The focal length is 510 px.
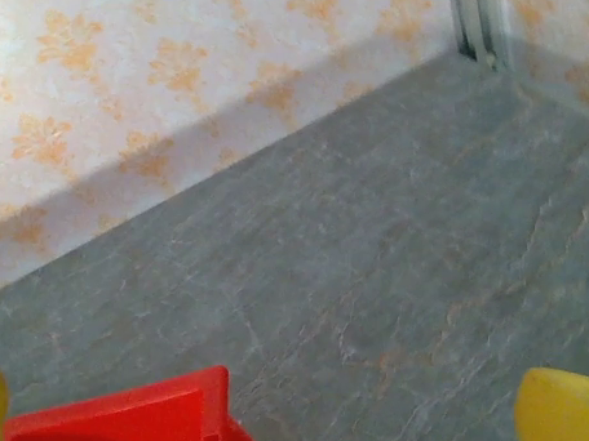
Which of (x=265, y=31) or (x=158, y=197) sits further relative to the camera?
(x=158, y=197)

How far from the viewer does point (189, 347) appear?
339 mm

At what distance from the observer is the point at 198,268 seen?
0.39 metres

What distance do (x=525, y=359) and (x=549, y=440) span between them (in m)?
0.19

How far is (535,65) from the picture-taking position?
476 mm

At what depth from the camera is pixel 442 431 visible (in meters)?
0.25

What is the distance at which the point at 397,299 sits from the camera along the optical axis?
1.010 ft

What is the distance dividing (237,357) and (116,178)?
252 mm

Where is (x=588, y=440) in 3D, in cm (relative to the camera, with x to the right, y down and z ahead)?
(4.4, 3.3, 7.9)

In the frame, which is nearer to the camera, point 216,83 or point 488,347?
point 488,347

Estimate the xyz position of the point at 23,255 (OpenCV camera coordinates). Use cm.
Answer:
(-27.5, 3.6, 49.6)

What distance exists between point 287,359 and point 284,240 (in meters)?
0.10

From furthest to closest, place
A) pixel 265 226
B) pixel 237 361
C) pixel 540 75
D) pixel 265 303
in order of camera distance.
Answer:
1. pixel 540 75
2. pixel 265 226
3. pixel 265 303
4. pixel 237 361

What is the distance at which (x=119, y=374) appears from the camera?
1.123 feet

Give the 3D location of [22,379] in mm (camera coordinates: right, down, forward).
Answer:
(-207, 121, 373)

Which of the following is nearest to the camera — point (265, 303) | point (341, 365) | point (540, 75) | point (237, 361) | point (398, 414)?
point (398, 414)

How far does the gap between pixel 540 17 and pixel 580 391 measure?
0.44 meters

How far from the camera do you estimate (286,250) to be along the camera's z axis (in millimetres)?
373

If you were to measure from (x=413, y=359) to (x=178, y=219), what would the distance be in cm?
25.4

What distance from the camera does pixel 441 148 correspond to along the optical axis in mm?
393

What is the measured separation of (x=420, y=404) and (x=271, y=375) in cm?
8.7

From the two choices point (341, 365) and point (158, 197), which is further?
point (158, 197)

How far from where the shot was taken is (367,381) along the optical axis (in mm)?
278
